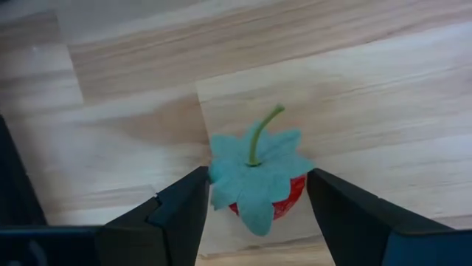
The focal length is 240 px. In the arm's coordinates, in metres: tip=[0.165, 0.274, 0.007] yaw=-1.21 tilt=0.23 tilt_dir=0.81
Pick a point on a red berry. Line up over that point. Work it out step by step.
Red berry: pixel (289, 201)
Going straight down, the gripper lands at: (260, 176)
Offset right in the picture ≈ 0.014 m
Offset up in the picture ≈ -0.009 m
Picture right, in the arm's axes = (cos(yaw), sin(yaw)) = (cos(-1.21), sin(-1.21)) = (0.353, -0.936)
Picture up, in the arm's axes = (-sin(yaw), cos(yaw)) = (0.936, 0.353)
Move = offset right × picture right + offset up × picture up = 0.014 × (0.353, -0.936) + (-0.009) × (0.936, 0.353) = (-0.003, -0.016) m
Goal = tip + move = (0.165, 0.274) + (-0.003, -0.016) = (0.162, 0.258) m
Distance to move = √((-0.003)² + (-0.016)²) = 0.016 m
Lined up before the move (within 0.02 m)? 0.016 < 0.02, so yes
